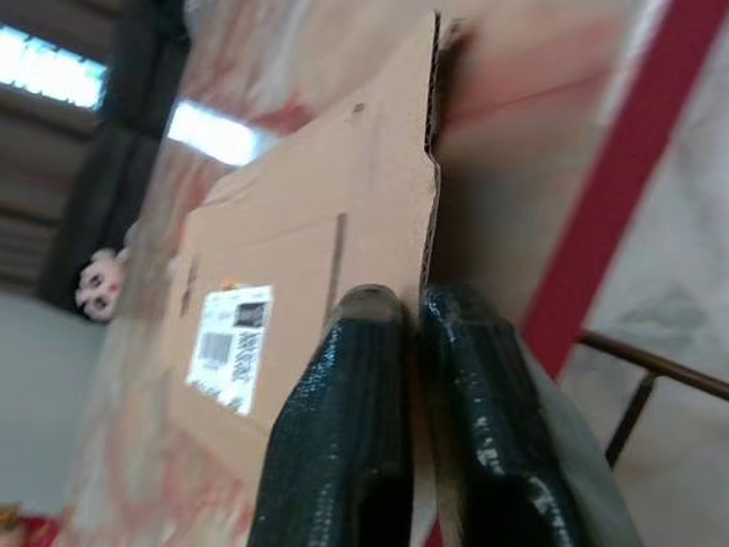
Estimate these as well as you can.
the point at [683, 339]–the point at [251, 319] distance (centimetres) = 80.8
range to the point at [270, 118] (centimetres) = 29.2
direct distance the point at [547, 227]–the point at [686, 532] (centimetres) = 91.6
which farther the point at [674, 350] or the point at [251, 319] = point at [674, 350]
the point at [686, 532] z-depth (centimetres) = 80.5
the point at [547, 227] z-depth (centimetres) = 10.2
